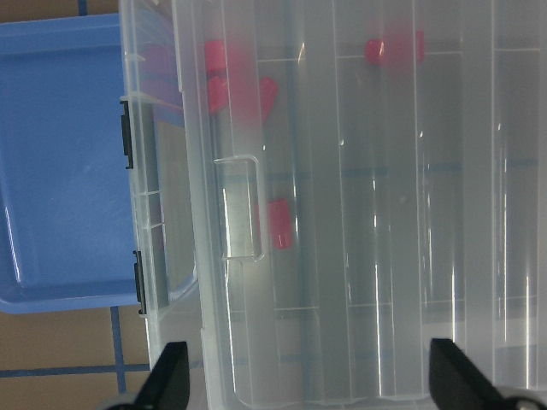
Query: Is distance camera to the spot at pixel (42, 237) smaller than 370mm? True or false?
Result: False.
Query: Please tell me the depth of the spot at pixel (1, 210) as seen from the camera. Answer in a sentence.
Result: The camera is 490mm from the spot at pixel (1, 210).
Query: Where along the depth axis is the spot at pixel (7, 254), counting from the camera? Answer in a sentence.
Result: It's roughly 492mm from the lens.
